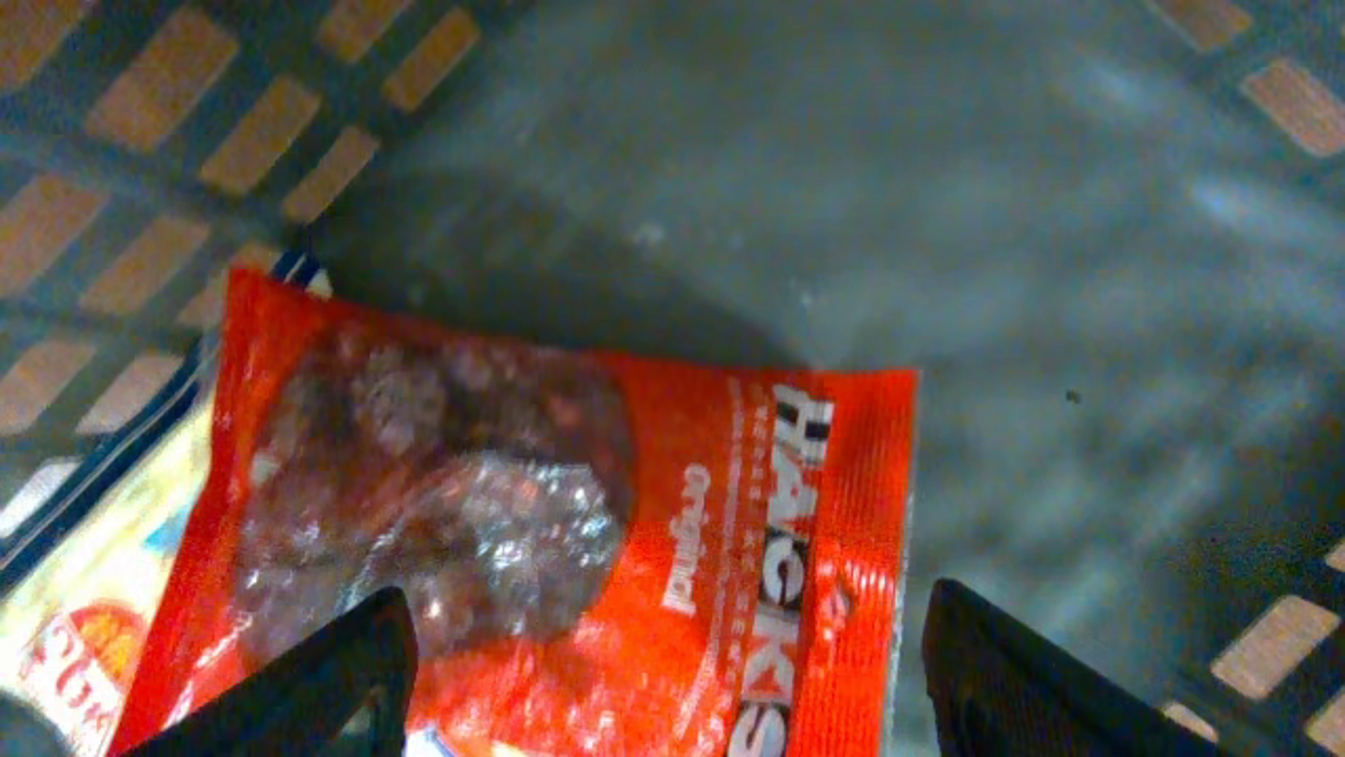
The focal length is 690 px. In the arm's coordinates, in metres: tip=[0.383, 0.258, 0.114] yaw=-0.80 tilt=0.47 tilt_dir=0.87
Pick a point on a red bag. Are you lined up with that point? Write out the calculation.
Red bag: at (627, 514)
Where the gripper would land: (681, 544)
Offset right in the picture ≈ -0.011 m
Offset up in the picture ≈ 0.006 m
Picture right, in the arm's axes = (cos(yaw), sin(yaw)) = (cos(-0.80), sin(-0.80)) = (0.697, -0.717)
Picture up, in the arm's axes = (-sin(yaw), cos(yaw)) = (0.717, 0.697)
Move = offset right × picture right + offset up × picture up = -0.011 × (0.697, -0.717) + 0.006 × (0.717, 0.697) = (-0.003, 0.012) m
Goal = tip + move = (0.383, 0.258) + (-0.003, 0.012) = (0.380, 0.270) m
Distance to move = √((-0.003)² + 0.012²) = 0.012 m
Lined up (within 0.02 m)? 0.012 < 0.02, so yes
